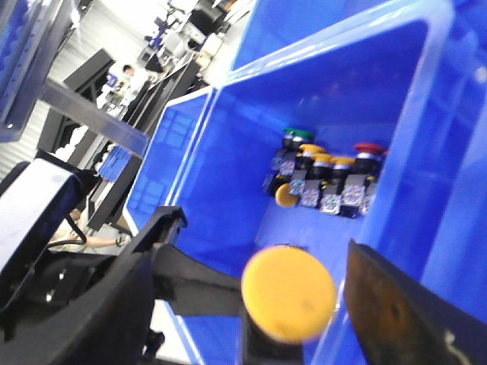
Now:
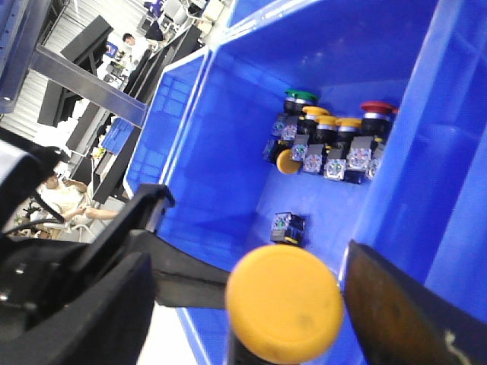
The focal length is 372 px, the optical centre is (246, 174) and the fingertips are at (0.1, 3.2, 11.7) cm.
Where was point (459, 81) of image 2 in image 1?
[436, 134]
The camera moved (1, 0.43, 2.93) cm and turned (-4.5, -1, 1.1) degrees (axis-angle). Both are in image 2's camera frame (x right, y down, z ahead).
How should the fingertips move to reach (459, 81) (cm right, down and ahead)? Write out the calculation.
Same point in image 1: (436, 134)
Lens distortion: small
Without the rotation = (436, 134) rotated by (4.5, 1, -1.1) degrees = (446, 100)
Disparity in y = 100 - 81 = 19 px
Pixels from centre = 100 - 174 = -74 px
Depth = (focal length × move down - pixels from centre × move ahead) / disparity = (372 × 0.43 - (-74) × 2.93) / 19 = (159.96 - (-216.82)) / 19 = 376.78 / 19 = 19.8 cm
Right of the camera = (x - centre x) × depth / focal length = (459 - 246) × 19.8 / 372 = 11.3 cm
Down from the camera = (y - centre y) × depth / focal length = (81 - 174) × 19.8 / 372 = -5.0 cm
Offset = (right, down, depth) - fingertips = (11.3, -5.0, 19.8) - (0.1, 3.2, 11.7) = (11.2, -8.2, 8.1) cm
Between the fingers? no
